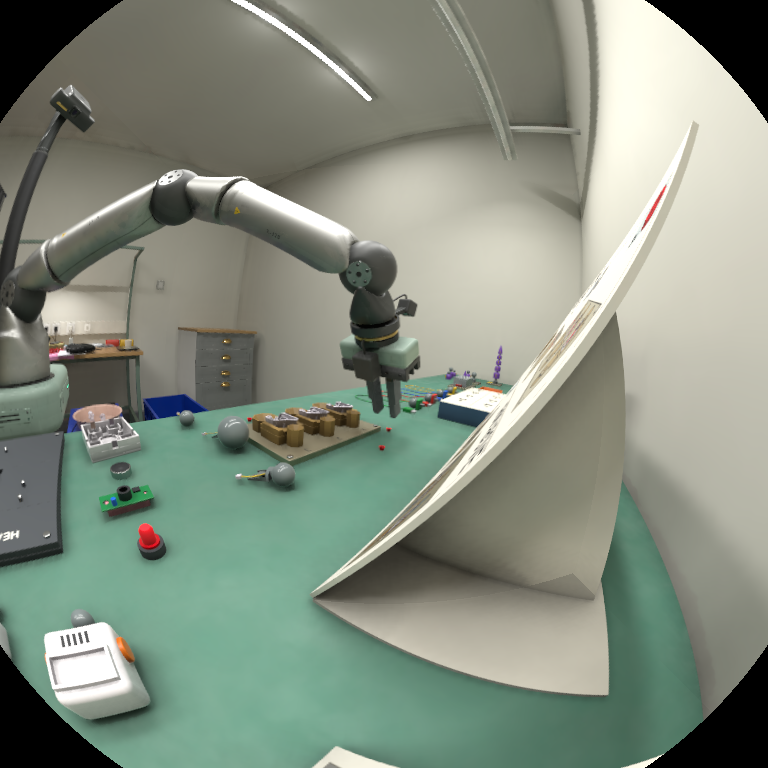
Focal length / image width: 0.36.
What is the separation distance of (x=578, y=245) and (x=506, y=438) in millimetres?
1664

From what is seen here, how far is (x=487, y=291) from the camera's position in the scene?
1447 millimetres

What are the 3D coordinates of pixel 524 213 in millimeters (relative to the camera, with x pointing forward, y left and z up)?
(1265, -811, 984)

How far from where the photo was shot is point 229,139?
147.5 cm

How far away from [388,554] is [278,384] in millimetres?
2458

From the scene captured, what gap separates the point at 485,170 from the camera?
1332 millimetres

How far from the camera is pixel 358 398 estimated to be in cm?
68.4

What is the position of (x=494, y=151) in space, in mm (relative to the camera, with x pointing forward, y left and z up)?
(1272, -717, 1508)

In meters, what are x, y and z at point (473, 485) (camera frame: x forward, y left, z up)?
(0.163, -0.057, -0.064)

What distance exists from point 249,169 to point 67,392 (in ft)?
9.38

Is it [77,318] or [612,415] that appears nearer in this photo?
[612,415]

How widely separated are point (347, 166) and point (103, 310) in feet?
8.10

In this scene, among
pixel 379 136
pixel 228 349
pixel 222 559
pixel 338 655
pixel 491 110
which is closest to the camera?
pixel 338 655

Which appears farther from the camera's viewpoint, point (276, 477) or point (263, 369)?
point (263, 369)

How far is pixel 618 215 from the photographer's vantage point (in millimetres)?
456

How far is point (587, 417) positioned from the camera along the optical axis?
12.6 centimetres

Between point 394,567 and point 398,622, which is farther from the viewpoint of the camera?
point 394,567

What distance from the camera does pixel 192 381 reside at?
2.04m

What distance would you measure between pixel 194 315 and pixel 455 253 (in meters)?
2.49

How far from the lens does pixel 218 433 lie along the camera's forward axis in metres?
0.30

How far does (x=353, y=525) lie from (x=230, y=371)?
98.26 inches

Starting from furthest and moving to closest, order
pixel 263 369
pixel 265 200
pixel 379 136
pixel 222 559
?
pixel 263 369 → pixel 379 136 → pixel 265 200 → pixel 222 559

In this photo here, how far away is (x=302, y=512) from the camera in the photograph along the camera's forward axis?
0.23m
